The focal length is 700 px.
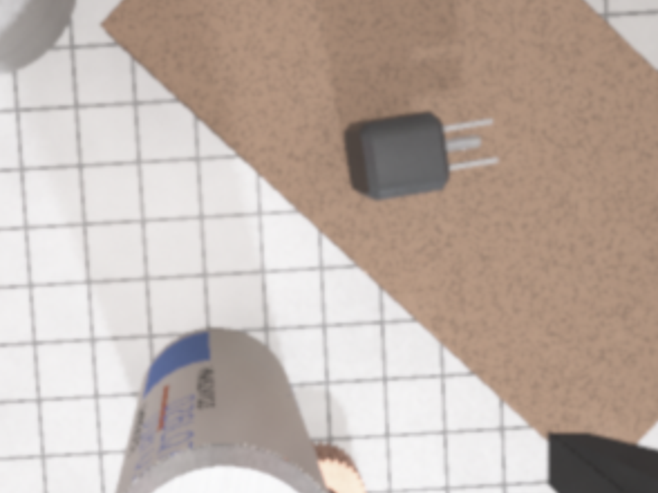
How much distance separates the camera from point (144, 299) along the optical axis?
0.296m

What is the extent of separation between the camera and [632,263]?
28.0 cm

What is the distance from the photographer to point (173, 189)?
291 millimetres

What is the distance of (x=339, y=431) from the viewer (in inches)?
12.62

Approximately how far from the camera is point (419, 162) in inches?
8.85

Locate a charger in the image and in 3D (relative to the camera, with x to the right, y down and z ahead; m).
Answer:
[406,153], at (0.023, -0.030, 0.224)

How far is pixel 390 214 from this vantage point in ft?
0.857

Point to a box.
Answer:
(462,30)

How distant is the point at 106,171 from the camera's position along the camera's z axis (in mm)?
284
